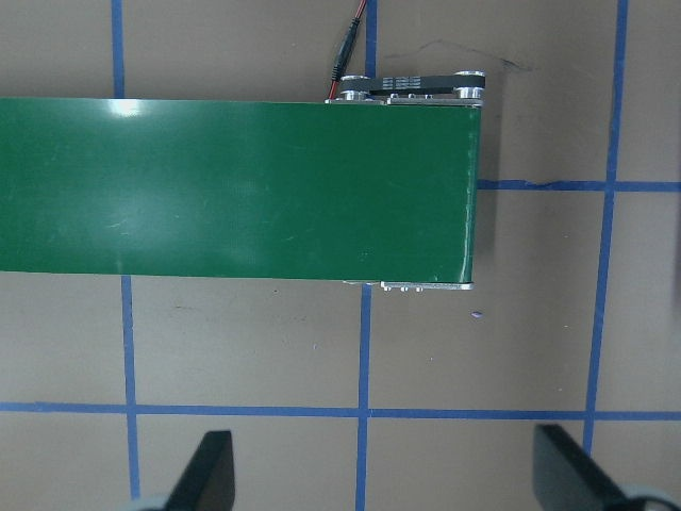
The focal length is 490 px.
Which is further off, the surface at x=35, y=195 or the surface at x=153, y=416?
surface at x=153, y=416
Give me the range from the camera to the surface at x=208, y=410. Report lengths in cm.
52.5
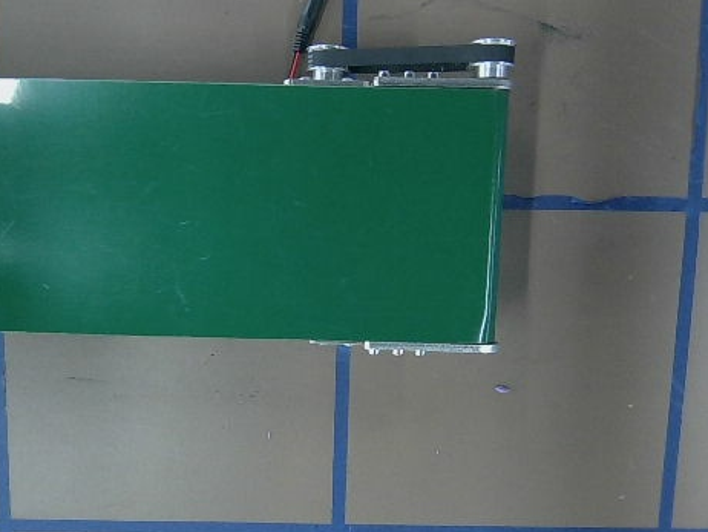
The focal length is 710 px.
Which is further off, the surface at x=685, y=292 or the surface at x=466, y=327?
surface at x=685, y=292
Give me the range from the camera to the surface at x=377, y=71. Report lengths in cm.
44.0
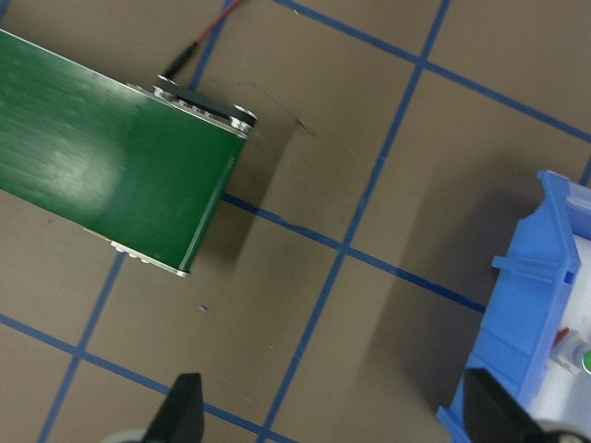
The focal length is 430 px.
Give me the range from the camera to the surface at x=492, y=268. Report lengths in cm.
50.5
